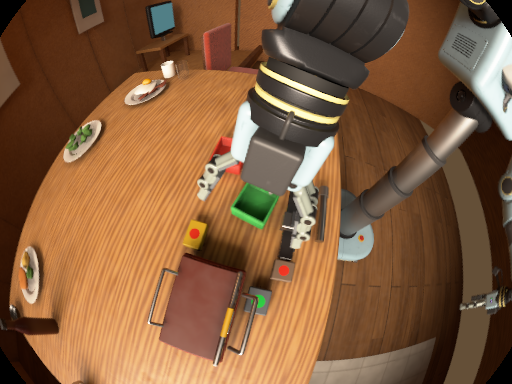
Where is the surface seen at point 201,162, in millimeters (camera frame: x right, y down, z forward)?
(-166, -90, 528)

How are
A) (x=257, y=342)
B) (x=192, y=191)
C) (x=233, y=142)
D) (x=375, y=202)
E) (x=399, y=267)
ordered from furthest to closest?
(x=399, y=267)
(x=375, y=202)
(x=192, y=191)
(x=257, y=342)
(x=233, y=142)

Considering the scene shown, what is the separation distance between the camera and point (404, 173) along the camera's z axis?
0.49m

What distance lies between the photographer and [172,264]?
383mm

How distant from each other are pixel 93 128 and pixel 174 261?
0.78 m

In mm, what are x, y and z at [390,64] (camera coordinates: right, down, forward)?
(2264, -2146, 1883)

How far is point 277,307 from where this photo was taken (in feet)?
1.16

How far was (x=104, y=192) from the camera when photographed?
0.45 m

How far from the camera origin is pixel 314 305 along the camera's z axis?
1.175 ft

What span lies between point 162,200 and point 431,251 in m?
2.32

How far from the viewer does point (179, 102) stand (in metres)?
0.68

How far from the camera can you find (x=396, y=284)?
1.05m

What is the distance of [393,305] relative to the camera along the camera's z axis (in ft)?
3.17

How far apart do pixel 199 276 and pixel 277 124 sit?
1.075 ft

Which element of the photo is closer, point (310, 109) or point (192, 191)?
point (310, 109)

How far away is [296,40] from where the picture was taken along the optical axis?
68mm

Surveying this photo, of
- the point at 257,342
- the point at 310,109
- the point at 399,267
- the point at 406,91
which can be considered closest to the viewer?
the point at 310,109

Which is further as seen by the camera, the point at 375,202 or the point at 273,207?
the point at 375,202

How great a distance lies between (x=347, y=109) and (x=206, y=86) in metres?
2.10

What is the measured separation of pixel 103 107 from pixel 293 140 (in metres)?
1.15

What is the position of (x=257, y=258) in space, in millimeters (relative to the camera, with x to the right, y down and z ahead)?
(4, 158, 409)

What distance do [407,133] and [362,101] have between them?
35.94 inches

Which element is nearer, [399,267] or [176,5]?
[399,267]
